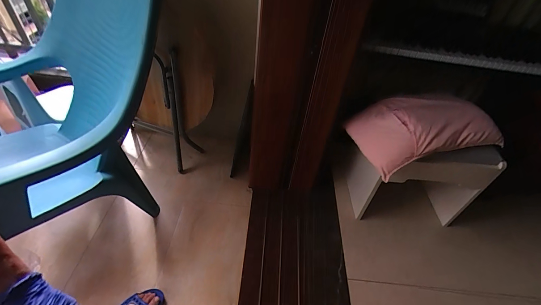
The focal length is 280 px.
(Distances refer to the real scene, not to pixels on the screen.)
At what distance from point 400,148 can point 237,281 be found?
0.75m

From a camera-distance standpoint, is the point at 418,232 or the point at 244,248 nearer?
the point at 244,248

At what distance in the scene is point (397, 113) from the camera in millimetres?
989

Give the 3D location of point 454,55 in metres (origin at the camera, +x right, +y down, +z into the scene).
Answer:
(0.644, -0.339, 0.985)

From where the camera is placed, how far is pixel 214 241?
3.762 ft

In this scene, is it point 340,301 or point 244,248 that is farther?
point 244,248

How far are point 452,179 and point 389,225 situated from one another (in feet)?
1.15

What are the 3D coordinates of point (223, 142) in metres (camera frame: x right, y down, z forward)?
(-0.248, -0.054, 1.480)

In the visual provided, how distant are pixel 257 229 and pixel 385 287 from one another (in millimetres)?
541

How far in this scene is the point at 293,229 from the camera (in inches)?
45.21

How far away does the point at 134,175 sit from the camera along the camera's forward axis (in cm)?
111.4

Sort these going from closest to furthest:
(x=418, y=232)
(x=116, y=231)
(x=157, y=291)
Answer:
(x=157, y=291)
(x=116, y=231)
(x=418, y=232)

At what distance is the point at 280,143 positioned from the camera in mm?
1315

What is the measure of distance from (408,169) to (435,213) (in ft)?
1.47

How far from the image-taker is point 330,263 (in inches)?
42.86

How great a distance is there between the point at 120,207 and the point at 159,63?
2.078 ft

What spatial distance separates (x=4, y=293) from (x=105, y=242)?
0.84 metres

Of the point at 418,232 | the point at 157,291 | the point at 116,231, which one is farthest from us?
the point at 418,232

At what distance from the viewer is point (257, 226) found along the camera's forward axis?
1.15m

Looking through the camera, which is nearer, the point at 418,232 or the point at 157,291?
the point at 157,291

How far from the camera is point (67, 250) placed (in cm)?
110.1

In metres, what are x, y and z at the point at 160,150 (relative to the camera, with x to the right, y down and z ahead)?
(-0.603, -0.012, 1.535)

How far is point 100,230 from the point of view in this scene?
113.7cm
